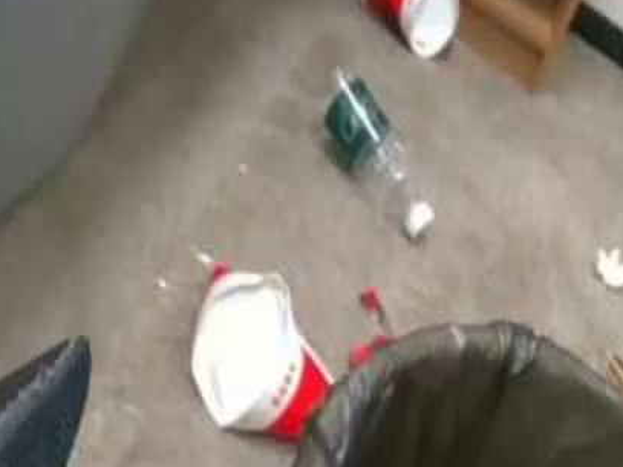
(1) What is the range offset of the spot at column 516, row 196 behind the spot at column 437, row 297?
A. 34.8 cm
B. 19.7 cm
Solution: B
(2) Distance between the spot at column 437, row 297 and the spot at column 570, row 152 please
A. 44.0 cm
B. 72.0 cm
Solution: A
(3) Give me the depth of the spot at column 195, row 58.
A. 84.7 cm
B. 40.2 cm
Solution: A
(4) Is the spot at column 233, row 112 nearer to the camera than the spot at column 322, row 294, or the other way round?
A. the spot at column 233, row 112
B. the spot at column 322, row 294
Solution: B
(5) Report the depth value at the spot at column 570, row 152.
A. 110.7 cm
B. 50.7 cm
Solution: A
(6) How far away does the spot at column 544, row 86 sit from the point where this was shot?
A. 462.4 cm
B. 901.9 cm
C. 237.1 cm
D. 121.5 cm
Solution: D
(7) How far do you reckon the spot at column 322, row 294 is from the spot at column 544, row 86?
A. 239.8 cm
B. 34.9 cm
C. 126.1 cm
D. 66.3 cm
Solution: D
